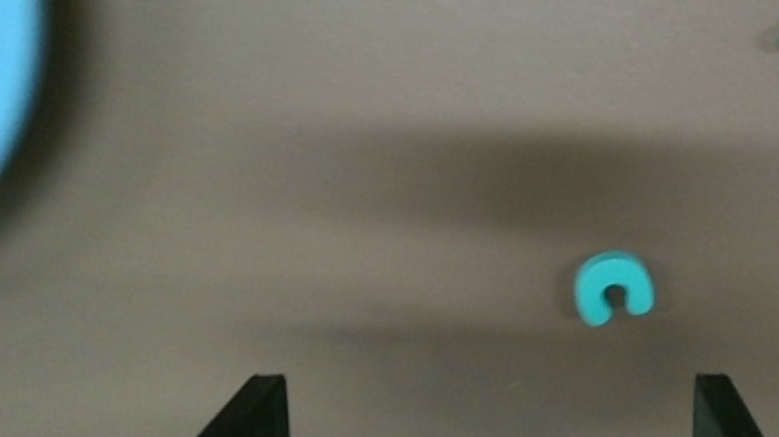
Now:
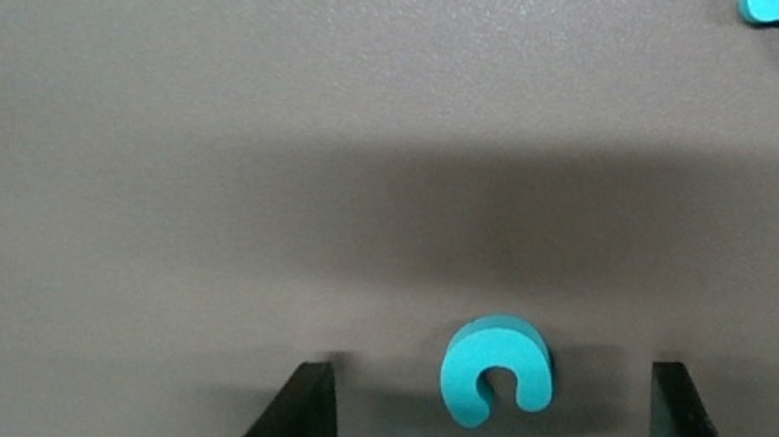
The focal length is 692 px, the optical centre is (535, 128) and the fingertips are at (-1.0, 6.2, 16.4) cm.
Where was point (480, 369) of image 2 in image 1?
[603, 286]
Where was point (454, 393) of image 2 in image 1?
[585, 303]
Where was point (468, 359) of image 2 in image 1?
[595, 280]
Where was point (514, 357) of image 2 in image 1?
[626, 279]
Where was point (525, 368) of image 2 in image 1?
[634, 286]
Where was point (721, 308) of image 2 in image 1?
[764, 245]
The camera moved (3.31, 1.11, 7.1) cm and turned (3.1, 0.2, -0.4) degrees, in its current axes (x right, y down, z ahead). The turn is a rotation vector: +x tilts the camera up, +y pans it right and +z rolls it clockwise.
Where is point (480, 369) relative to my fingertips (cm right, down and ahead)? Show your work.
Same point in image 1: (603, 286)
Lens distortion: small
Without the rotation = (603, 286) rotated by (-3.1, -0.2, 0.4) degrees = (600, 326)
Parallax in x = 600 - 480 = 120 px
Pixels from centre = 600 - 535 = 65 px
Depth = (focal length * move right - pixels from centre * move ahead) / parallax = (692 * 3.31 - 65 * 7.1) / 120 = (2290.52 - 461.5) / 120 = 1829.02 / 120 = 15.2 cm
Right of the camera = (x - centre x) * depth / focal length = (480 - 535) * 15.2 / 692 = -1.2 cm
Down from the camera = (y - centre y) * depth / focal length = (369 - 128) * 15.2 / 692 = 5.3 cm
Offset = (right, down, depth) - fingertips = (-1.2, 5.3, 15.2) - (-1.0, 6.2, 16.4) = (-0.2, -0.9, -1.2) cm
Between the fingers? maybe
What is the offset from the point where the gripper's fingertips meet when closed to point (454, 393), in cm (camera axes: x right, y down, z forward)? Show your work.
Same point in image 1: (585, 303)
Lens distortion: small
Without the rotation = (585, 303) rotated by (-3.1, -0.2, 0.4) degrees = (582, 344)
Parallax in x = 582 - 454 = 128 px
Pixels from centre = 582 - 535 = 47 px
Depth = (focal length * move right - pixels from centre * move ahead) / parallax = (692 * 3.31 - 47 * 7.1) / 128 = (2290.52 - 333.7) / 128 = 1956.82 / 128 = 15.3 cm
Right of the camera = (x - centre x) * depth / focal length = (454 - 535) * 15.3 / 692 = -1.8 cm
Down from the camera = (y - centre y) * depth / focal length = (393 - 128) * 15.3 / 692 = 5.9 cm
Offset = (right, down, depth) - fingertips = (-1.8, 5.9, 15.3) - (-1.0, 6.2, 16.4) = (-0.8, -0.3, -1.1) cm
Between the fingers? yes
